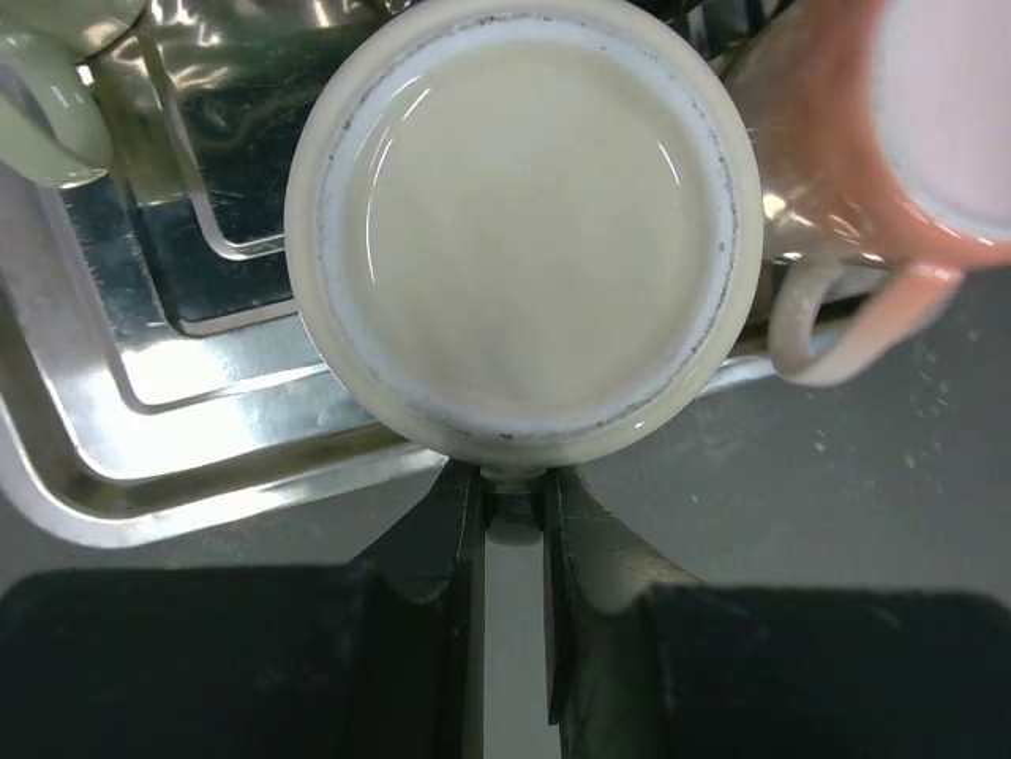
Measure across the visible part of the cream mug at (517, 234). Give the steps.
Physical span ≈ 7.7 cm
Edges: (285, 234), (760, 234)
Span in the image = 760 - 285 = 475 px
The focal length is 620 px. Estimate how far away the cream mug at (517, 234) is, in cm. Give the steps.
Depth = focal length × physical span / span in the image = 620 × 7.7 / 475 = 10.1 cm
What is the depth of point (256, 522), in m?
0.225
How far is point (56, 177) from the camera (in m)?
0.162
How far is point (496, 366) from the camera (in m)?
0.103
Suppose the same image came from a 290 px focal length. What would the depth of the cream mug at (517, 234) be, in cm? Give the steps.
Depth = focal length × physical span / span in the image = 290 × 7.7 / 475 = 4.7 cm
